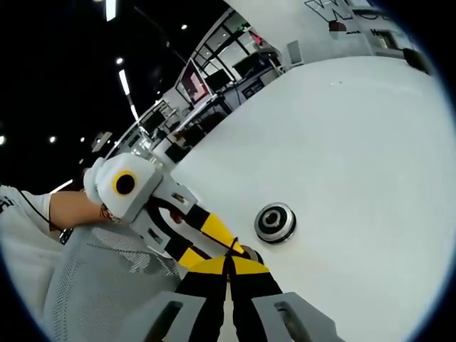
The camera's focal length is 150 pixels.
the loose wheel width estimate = 42 millimetres
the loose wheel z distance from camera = 135 millimetres
